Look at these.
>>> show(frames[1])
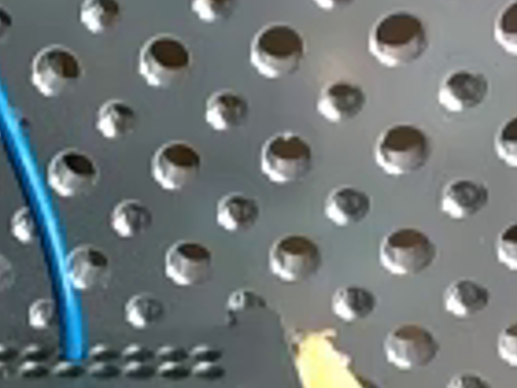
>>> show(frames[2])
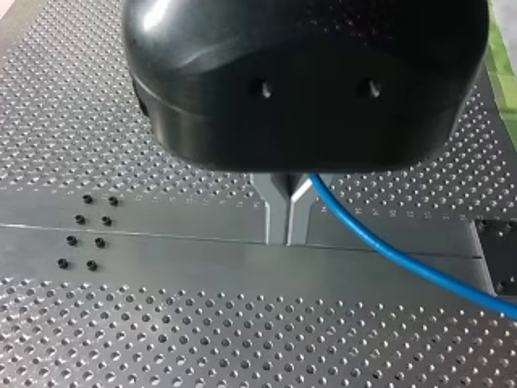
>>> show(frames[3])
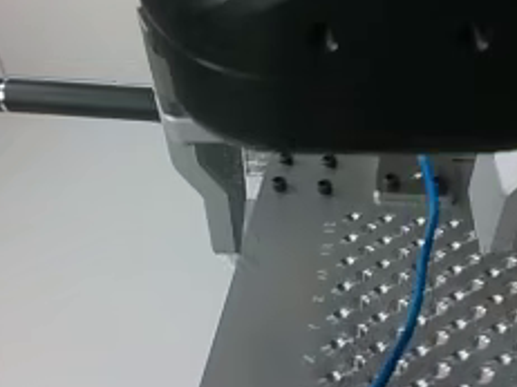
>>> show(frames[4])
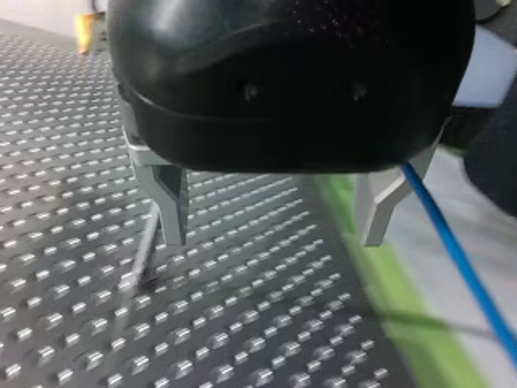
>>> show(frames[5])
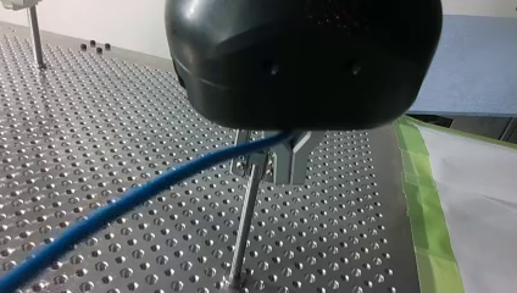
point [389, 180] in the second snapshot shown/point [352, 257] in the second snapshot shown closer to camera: point [352, 257] in the second snapshot shown
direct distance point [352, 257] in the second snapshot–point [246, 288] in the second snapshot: 122 mm
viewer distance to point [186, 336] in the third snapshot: 1138 mm
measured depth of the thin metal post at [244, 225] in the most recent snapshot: 262 mm
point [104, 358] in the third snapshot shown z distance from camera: 1112 mm
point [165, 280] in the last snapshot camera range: 283 mm
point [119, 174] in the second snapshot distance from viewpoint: 603 mm
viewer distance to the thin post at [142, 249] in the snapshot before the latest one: 251 mm
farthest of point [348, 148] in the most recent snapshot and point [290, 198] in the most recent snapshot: point [348, 148] in the most recent snapshot
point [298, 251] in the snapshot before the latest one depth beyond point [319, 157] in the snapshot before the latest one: 249 mm
